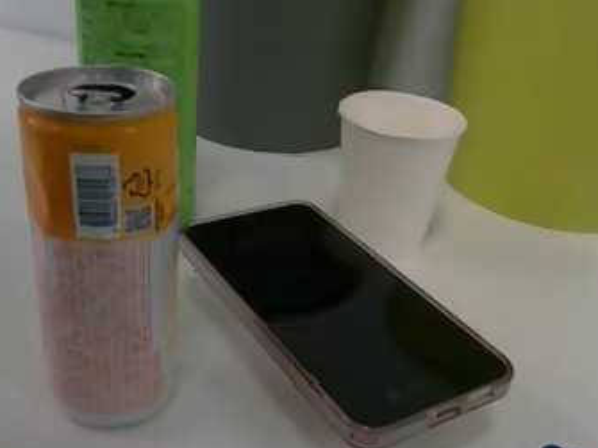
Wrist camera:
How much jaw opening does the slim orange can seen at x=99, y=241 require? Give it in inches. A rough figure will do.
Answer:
approx. 2 inches
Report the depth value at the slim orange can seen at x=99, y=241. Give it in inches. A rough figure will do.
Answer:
approx. 9 inches
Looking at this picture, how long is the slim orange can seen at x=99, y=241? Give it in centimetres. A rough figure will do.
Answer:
approx. 14 centimetres
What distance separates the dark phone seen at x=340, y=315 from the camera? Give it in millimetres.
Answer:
approx. 298 millimetres
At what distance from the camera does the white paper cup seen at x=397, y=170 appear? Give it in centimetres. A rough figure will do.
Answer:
approx. 38 centimetres
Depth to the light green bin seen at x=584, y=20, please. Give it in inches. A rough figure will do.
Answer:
approx. 16 inches
